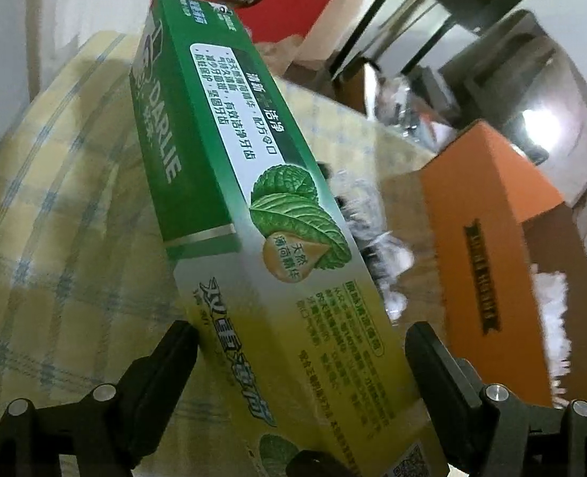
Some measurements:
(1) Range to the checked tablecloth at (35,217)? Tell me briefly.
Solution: Maybe 14.7 centimeters.
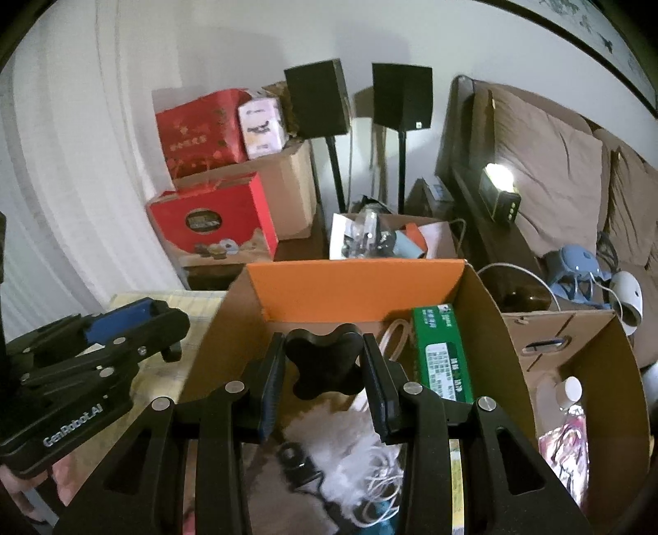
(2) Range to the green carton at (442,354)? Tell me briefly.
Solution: Maybe 19.5 centimeters.
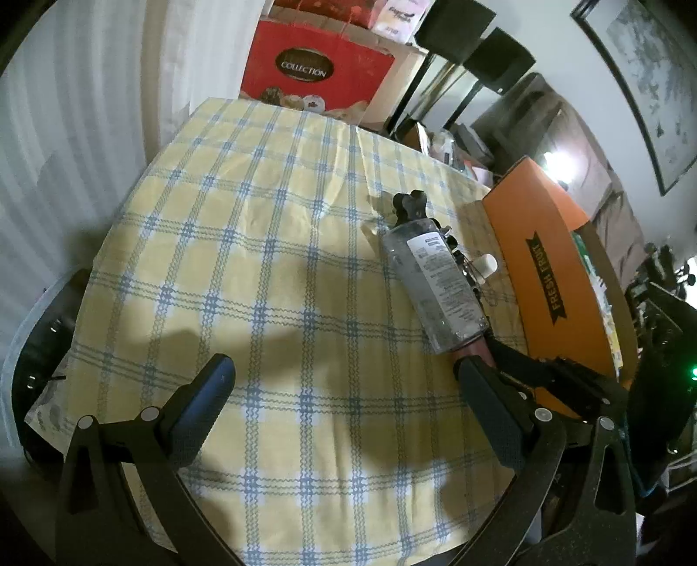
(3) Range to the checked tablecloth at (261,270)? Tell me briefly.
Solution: Maybe 15.8 centimeters.
